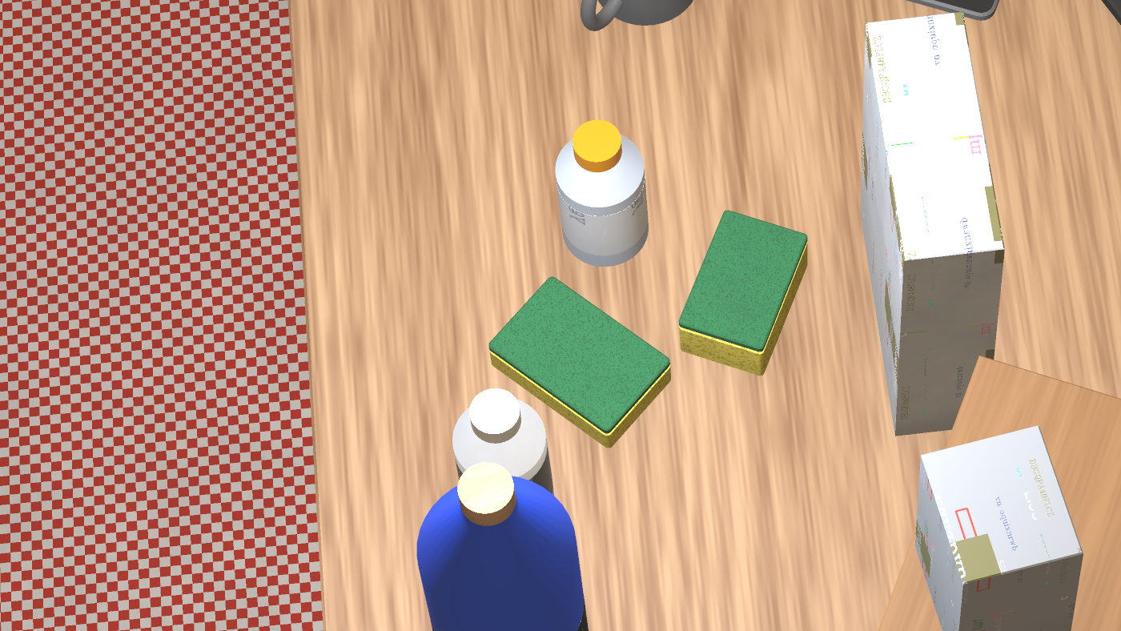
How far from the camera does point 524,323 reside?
236.0 centimetres

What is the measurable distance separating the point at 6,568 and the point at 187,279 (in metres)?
0.320

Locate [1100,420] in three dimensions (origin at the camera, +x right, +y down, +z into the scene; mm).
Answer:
(304, 59, 2121)

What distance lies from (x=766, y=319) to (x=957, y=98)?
0.227 m

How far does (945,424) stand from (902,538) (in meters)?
0.078

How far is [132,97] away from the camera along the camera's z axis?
3538mm

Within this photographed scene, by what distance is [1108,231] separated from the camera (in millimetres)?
2398

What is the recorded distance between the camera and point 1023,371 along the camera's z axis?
213.8 centimetres

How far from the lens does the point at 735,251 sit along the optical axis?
236.1 cm

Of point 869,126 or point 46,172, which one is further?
point 46,172

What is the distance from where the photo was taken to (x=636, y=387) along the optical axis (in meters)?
2.335

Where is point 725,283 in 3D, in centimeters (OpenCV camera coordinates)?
(10.3, -2.0, 235.1)

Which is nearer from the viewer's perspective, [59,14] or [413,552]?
[413,552]

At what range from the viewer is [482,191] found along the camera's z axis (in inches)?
95.96

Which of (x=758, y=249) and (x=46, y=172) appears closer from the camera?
(x=758, y=249)

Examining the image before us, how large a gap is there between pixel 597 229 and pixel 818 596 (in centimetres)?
27.1

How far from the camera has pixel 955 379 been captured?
2.278 m
